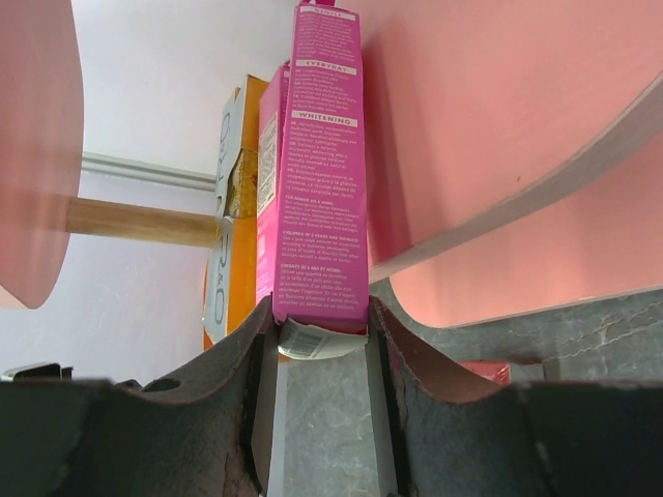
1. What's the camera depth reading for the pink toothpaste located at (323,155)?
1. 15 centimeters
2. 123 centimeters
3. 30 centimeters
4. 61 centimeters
1.
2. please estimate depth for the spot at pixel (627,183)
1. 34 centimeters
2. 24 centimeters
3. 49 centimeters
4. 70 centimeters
2.
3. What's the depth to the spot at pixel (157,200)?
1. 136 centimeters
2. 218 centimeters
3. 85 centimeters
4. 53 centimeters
3.
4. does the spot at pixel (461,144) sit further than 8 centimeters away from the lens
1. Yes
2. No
1.
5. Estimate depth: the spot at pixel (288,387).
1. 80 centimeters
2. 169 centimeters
1.
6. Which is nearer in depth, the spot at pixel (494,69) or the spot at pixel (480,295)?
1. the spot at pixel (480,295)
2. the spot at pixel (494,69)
2.
